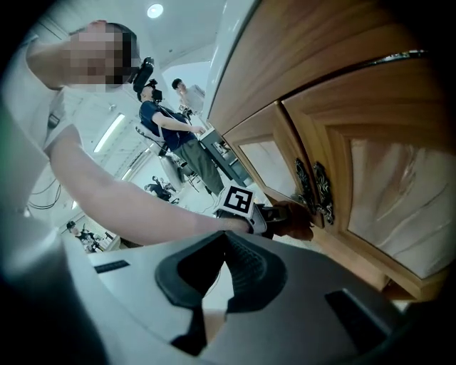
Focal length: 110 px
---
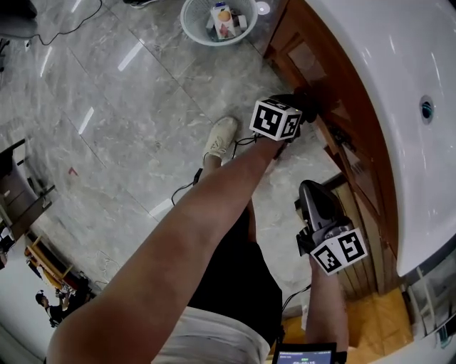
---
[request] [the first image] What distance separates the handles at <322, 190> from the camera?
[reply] 11.8 centimeters
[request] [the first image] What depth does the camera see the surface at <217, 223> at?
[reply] 19.7 centimeters
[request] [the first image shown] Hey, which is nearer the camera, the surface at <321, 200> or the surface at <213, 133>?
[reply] The surface at <321, 200>
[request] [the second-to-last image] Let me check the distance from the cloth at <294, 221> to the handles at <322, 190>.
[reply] 14.7 centimeters
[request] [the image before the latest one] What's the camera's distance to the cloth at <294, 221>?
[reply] 23.2 centimeters
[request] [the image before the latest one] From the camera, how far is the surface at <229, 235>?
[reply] 9.4 centimeters
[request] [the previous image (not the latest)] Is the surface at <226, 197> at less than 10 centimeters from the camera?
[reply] Nope
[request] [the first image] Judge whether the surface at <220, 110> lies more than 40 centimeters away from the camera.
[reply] Nope
